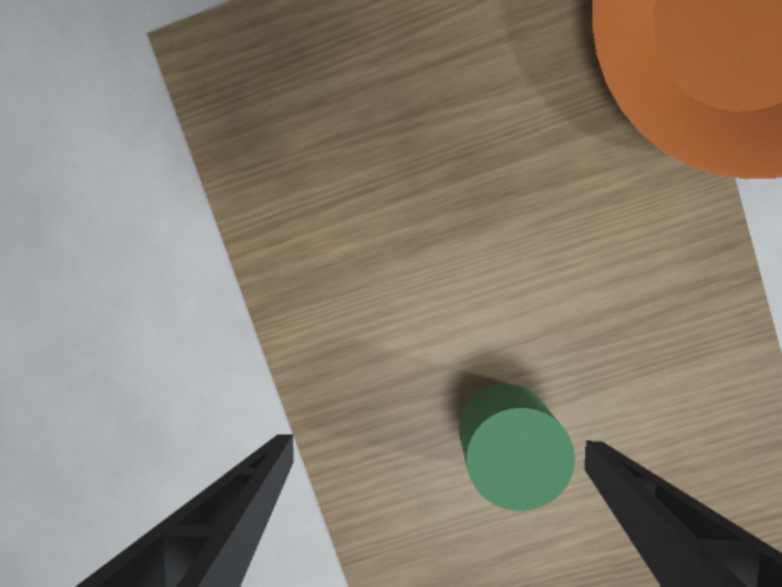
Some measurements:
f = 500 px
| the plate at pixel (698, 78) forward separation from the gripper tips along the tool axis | 149 mm |
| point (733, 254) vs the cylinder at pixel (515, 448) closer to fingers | The cylinder at pixel (515, 448) |
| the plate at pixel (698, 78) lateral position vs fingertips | Right 147 mm |
